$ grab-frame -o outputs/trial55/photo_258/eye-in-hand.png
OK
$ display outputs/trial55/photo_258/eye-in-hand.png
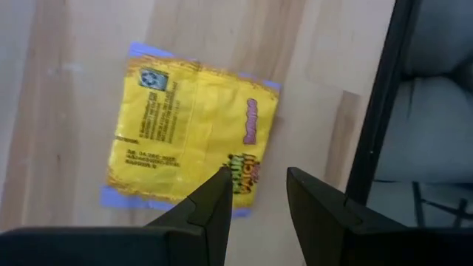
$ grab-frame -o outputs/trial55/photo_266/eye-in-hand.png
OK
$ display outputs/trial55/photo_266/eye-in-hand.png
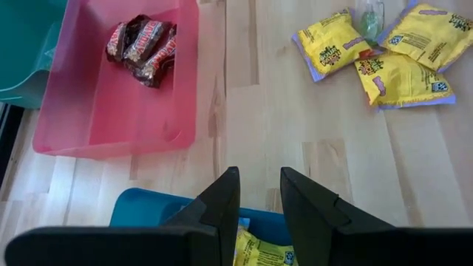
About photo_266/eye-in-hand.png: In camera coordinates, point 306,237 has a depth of 7.5 centimetres.
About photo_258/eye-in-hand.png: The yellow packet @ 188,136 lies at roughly 12.2 centimetres from the camera.
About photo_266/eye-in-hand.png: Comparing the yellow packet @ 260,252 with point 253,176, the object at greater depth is point 253,176.
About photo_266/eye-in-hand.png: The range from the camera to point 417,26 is 25.2 centimetres.
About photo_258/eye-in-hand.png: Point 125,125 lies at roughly 11.4 centimetres from the camera.
